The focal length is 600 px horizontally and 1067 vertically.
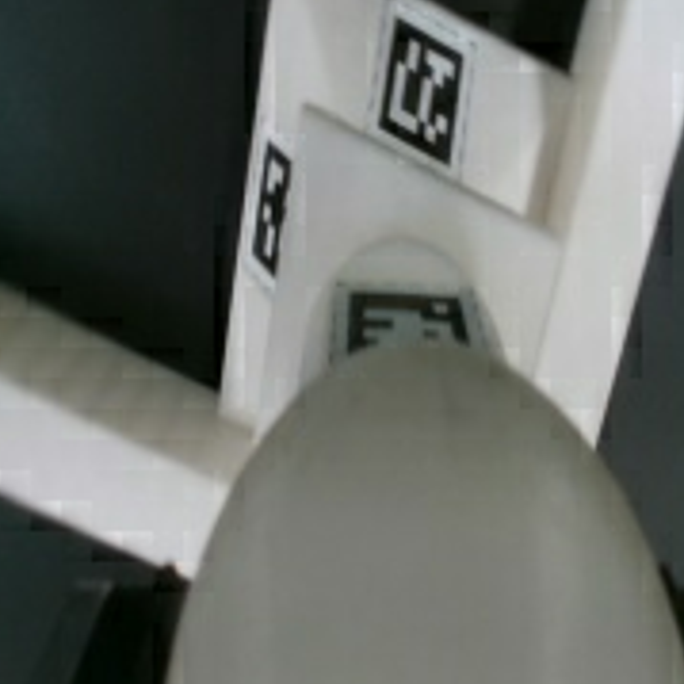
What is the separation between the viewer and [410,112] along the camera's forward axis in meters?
0.16

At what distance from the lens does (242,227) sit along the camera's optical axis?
179 mm

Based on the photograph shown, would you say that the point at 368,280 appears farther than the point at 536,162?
No

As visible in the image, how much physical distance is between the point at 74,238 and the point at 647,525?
0.643ft

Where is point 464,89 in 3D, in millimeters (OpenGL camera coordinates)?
(33, 39, -162)

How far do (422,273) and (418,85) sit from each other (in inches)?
2.04

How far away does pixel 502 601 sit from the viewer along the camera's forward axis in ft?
0.21

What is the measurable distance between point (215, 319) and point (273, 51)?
0.06 metres

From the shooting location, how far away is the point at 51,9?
0.590 ft

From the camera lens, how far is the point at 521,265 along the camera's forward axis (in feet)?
0.40

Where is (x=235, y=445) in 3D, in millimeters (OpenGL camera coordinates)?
(-32, -17, -183)

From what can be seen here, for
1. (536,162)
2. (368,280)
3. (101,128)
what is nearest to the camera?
(368,280)

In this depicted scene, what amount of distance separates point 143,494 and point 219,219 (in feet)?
0.17

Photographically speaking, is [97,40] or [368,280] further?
[97,40]

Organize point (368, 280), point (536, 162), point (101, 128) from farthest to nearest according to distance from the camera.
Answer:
point (101, 128) → point (536, 162) → point (368, 280)

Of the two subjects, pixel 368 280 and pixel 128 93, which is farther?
pixel 128 93

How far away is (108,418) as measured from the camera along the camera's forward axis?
0.570ft

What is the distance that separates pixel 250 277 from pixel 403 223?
6.9cm

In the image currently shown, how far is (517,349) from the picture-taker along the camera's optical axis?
126 mm

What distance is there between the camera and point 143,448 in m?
0.17

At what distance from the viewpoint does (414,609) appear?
0.206 feet

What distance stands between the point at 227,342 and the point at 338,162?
7.9 cm

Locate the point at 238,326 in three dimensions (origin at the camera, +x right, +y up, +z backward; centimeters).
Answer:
(-3.1, 0.3, -18.3)
